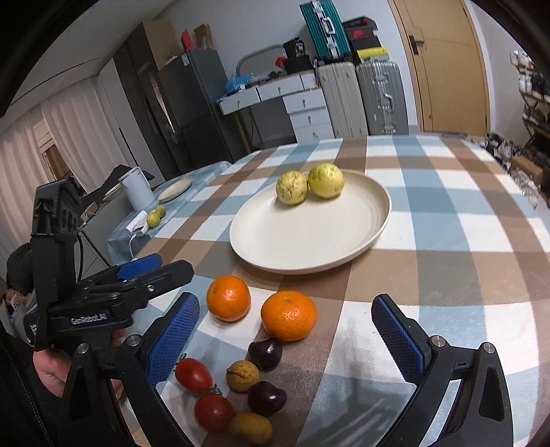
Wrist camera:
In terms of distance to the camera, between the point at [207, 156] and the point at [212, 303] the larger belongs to the point at [207, 156].
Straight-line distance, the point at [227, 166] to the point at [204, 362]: one hundred seven centimetres.
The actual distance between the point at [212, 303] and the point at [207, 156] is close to two hundred sixty-five centimetres.
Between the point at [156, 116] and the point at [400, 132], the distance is three hundred four centimetres.
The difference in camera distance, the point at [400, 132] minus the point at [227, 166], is forty-nine centimetres.
